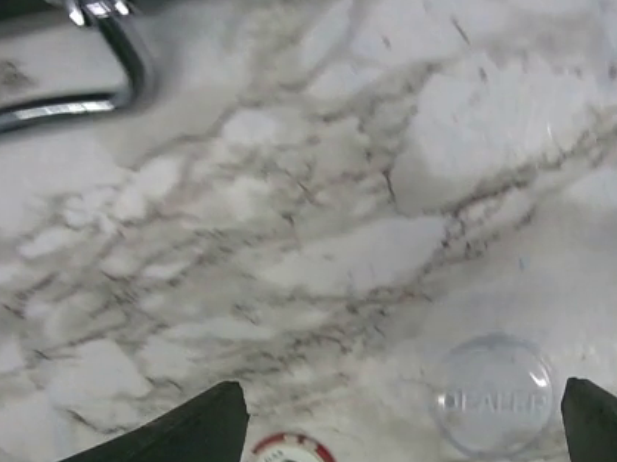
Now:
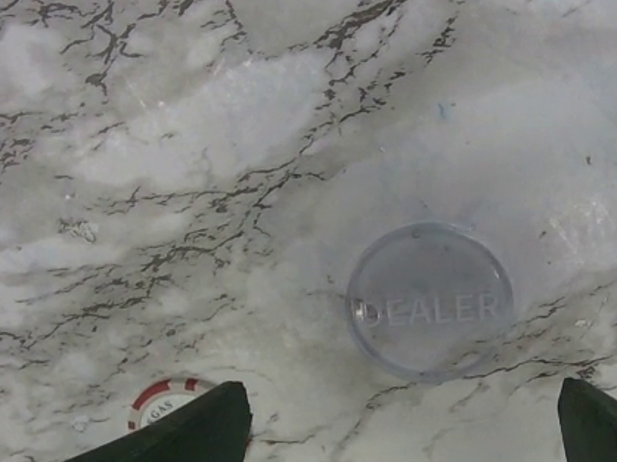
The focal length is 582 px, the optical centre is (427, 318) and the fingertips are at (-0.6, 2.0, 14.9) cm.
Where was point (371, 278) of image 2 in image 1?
[453, 375]
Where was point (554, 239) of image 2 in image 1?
[591, 362]
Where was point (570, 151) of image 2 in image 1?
[608, 301]
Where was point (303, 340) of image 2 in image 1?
[393, 415]
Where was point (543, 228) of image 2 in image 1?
[584, 353]
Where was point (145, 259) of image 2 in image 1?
[289, 340]
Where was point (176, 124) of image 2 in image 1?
[334, 251]
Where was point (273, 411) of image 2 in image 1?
out of view
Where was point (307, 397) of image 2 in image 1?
[388, 461]
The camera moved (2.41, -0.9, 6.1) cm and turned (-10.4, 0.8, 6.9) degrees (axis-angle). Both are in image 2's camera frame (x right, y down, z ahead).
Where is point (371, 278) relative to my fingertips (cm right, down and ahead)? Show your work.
In image 1: (453, 375)
Lens distortion: small
Corrected for the turn = (453, 375) rotated by (10.4, -0.8, -6.9) degrees = (445, 266)
Parallax in x = 445 - 371 = 74 px
Pixels from centre = 445 - 427 = 18 px
Depth = (focal length * move right - pixels from centre * move ahead) / parallax = (582 * 2.41 - 18 * 6.1) / 74 = (1402.62 - 109.8) / 74 = 1292.82 / 74 = 17.5 cm
Right of the camera = (x - centre x) * depth / focal length = (371 - 427) * 17.5 / 582 = -1.7 cm
Down from the camera = (y - centre y) * depth / focal length = (278 - 318) * 17.5 / 582 = -1.2 cm
Offset = (right, down, depth) - fingertips = (-1.7, -1.2, 17.5) - (-0.6, 2.0, 14.9) = (-1.1, -3.2, 2.6) cm
If I closed now, would that point be between the fingertips? no
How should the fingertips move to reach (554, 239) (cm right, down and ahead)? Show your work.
In image 1: (591, 362)
Lens distortion: small
Corrected for the turn = (591, 362) rotated by (10.4, -0.8, -6.9) degrees = (581, 237)
Parallax in x = 581 - 554 = 27 px
Pixels from centre = 581 - 427 = 154 px
Depth = (focal length * move right - pixels from centre * move ahead) / parallax = (582 * 2.41 - 154 * 6.1) / 27 = (1402.62 - 939.4) / 27 = 463.22 / 27 = 17.2 cm
Right of the camera = (x - centre x) * depth / focal length = (554 - 427) * 17.2 / 582 = 3.8 cm
Down from the camera = (y - centre y) * depth / focal length = (239 - 318) * 17.2 / 582 = -2.3 cm
Offset = (right, down, depth) - fingertips = (3.8, -2.3, 17.2) - (-0.6, 2.0, 14.9) = (4.4, -4.3, 2.3) cm
If I closed now, would that point be between the fingertips? no
